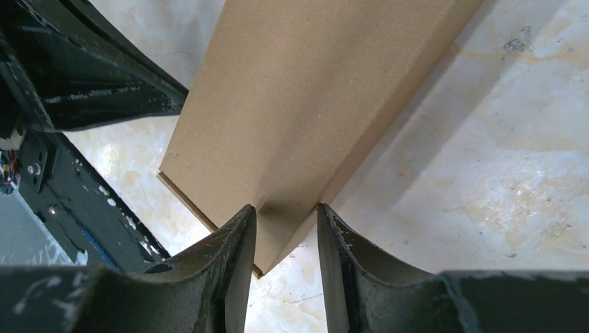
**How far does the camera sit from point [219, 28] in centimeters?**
About 14.5 cm

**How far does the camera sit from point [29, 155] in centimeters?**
About 33.7 cm

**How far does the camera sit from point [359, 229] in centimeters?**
About 18.4 cm

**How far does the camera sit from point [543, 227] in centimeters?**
About 14.1 cm

